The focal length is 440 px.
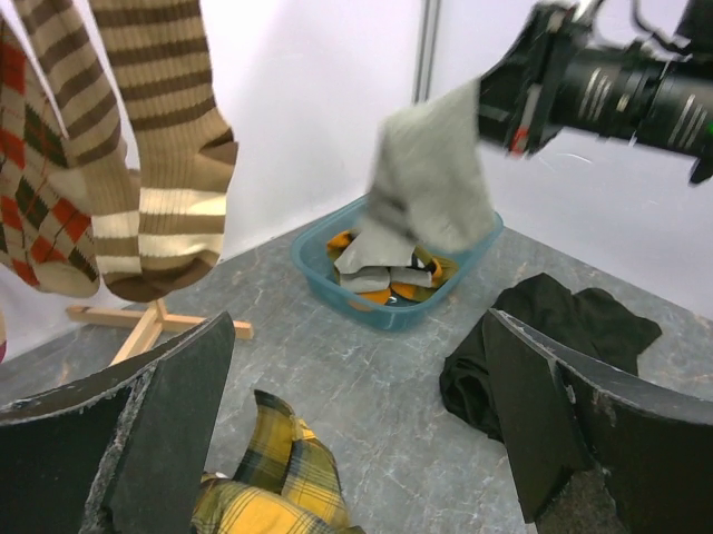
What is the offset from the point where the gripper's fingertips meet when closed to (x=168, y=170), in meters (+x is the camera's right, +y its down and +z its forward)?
(-0.140, -0.090, 0.168)

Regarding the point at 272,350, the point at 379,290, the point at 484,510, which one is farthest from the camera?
the point at 379,290

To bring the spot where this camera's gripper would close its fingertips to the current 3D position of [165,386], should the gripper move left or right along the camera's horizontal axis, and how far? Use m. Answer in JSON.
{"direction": "left", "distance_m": 0.043}

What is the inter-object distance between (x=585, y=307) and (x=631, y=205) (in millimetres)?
230

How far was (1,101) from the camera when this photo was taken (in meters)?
0.317

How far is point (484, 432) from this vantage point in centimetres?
51.6

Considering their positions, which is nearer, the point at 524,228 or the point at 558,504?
the point at 558,504

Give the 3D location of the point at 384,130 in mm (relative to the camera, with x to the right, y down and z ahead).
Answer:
(19, -116, 367)

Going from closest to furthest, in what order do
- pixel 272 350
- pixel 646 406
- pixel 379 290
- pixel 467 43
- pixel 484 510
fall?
1. pixel 646 406
2. pixel 484 510
3. pixel 272 350
4. pixel 379 290
5. pixel 467 43

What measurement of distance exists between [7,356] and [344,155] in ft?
2.114

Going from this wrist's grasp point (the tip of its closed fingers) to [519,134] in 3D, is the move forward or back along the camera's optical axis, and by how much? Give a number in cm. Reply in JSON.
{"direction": "forward", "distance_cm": 15.5}

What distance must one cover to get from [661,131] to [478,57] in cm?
65.2

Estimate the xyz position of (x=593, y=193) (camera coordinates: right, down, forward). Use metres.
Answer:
(0.417, -0.137, 0.784)

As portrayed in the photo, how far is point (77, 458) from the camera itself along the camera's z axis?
68 millimetres

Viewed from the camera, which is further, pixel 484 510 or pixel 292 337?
pixel 292 337

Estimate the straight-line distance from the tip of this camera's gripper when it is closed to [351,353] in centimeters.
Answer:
47.1

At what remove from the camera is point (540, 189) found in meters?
0.855

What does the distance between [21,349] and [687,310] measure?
1010mm

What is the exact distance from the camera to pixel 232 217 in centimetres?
76.6

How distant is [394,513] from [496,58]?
2.553ft

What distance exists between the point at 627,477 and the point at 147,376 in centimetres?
9.1

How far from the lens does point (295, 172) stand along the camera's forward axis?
0.821 metres

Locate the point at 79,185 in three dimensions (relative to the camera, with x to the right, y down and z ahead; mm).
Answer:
(-228, -67, 347)

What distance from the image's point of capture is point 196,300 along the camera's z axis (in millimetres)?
681

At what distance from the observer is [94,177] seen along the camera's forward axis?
325 mm

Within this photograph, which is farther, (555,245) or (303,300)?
(555,245)

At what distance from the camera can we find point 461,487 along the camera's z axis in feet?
1.527
